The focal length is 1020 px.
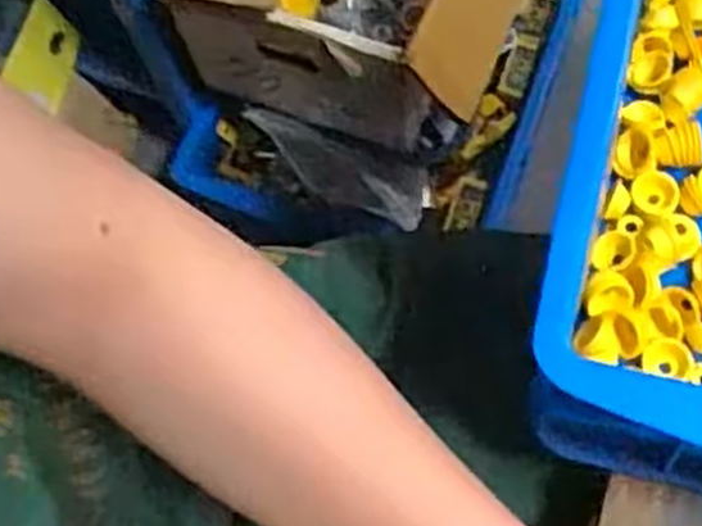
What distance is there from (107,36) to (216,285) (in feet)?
2.425

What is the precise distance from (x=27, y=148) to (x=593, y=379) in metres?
0.214

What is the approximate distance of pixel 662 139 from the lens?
0.519m

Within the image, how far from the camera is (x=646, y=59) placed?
546mm

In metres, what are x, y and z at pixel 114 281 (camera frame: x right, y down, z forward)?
(-0.071, 0.005, 0.328)

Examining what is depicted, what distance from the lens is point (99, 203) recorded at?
34.4 cm

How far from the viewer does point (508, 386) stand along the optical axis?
1.852 ft

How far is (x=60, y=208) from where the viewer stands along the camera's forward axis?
326mm

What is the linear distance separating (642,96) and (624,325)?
0.136 meters

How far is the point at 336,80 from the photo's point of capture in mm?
910

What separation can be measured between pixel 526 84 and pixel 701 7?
0.579 metres

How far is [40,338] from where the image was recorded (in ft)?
1.118

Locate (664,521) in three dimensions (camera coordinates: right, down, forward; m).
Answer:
(0.147, 0.121, 0.468)

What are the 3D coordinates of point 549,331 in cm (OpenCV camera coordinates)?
(7.7, 2.6, 38.7)

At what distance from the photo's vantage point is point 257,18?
2.846ft

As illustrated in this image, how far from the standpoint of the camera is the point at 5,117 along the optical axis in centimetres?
31.4

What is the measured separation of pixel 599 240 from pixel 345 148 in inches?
21.22
